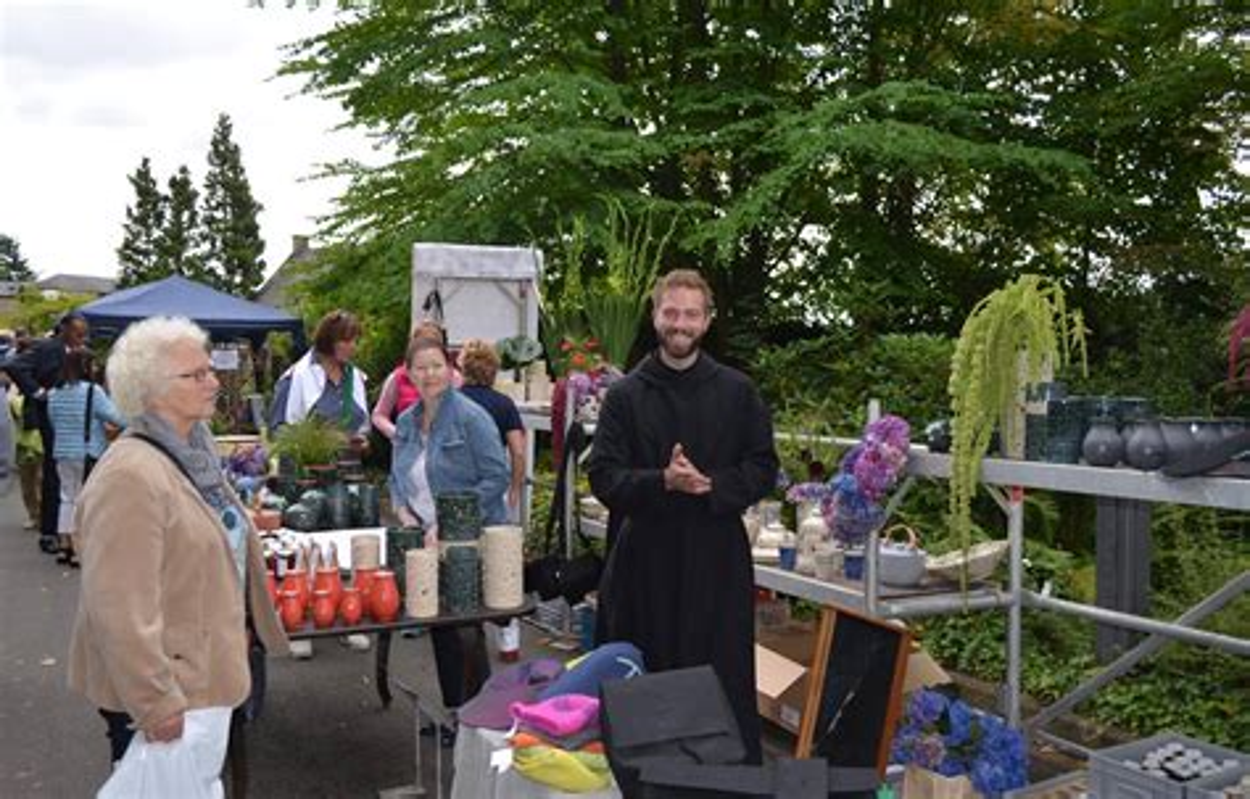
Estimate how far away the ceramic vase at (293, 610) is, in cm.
336.7
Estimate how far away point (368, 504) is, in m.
4.730
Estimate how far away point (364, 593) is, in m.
3.485
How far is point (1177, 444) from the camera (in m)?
2.721
